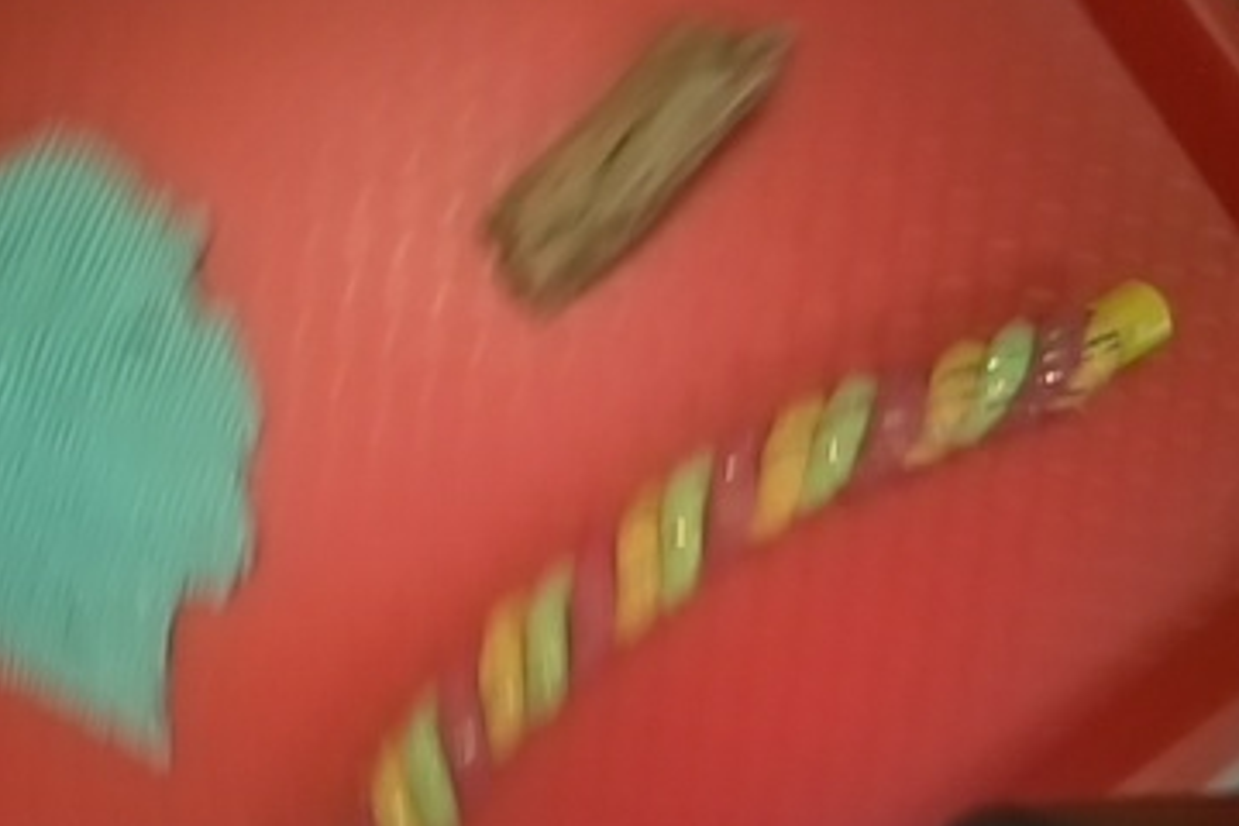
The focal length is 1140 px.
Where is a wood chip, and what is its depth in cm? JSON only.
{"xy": [604, 187], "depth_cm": 19.9}
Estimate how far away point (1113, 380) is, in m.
0.205
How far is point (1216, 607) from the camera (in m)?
0.208
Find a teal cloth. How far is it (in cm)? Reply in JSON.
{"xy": [8, 369], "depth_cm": 20.5}
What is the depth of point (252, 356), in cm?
20.8
